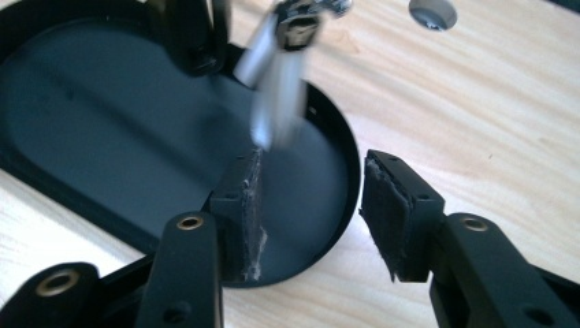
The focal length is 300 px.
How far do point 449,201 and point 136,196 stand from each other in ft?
0.759

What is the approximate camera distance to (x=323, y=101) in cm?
21.9

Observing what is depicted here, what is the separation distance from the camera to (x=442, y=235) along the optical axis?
0.071 metres

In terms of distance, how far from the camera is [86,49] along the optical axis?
245 mm

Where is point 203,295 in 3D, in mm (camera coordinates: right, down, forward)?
(-15, 23, 51)

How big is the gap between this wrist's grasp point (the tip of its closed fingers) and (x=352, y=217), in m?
0.114

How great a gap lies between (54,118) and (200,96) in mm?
110

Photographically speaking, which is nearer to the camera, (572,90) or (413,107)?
(413,107)

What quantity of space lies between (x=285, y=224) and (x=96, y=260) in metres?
0.127

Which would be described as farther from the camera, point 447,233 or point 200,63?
point 200,63

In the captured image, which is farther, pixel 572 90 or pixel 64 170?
pixel 572 90

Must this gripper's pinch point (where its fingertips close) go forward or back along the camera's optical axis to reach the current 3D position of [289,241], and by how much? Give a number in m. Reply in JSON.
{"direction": "forward", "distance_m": 0.095}

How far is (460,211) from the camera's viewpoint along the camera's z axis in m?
0.224

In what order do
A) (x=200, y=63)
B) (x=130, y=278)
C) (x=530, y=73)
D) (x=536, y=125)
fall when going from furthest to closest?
(x=530, y=73)
(x=536, y=125)
(x=200, y=63)
(x=130, y=278)

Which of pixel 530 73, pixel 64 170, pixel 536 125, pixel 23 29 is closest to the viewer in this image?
pixel 64 170

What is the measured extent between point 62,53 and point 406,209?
291mm

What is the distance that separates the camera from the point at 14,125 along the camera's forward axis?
8.62 inches

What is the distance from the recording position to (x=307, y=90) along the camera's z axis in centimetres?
22.5

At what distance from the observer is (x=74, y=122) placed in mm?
224

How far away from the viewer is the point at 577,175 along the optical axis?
0.244m

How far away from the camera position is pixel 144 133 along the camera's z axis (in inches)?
8.88

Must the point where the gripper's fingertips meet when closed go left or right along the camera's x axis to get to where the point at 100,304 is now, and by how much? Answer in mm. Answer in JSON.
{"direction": "left", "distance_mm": 46}

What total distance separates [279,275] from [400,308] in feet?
0.272

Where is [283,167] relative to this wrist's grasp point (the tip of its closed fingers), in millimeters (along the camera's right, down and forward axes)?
(-13, -4, 113)

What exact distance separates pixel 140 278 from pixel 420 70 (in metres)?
0.278

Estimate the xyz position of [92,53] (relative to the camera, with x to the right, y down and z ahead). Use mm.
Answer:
(-163, -91, 244)

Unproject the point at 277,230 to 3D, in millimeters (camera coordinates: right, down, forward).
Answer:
(-9, 47, 209)
